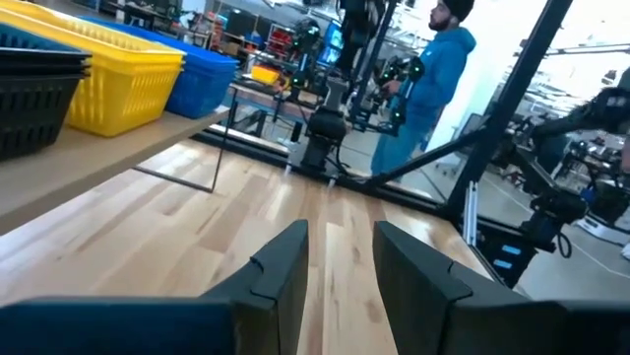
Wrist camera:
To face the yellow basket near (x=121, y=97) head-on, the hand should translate 16.2 cm left and 3.3 cm up.
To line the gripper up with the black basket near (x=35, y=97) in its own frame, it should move 17.0 cm left and 3.9 cm up.
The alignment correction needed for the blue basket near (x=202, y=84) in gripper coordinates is 14.1 cm left and 3.5 cm up.
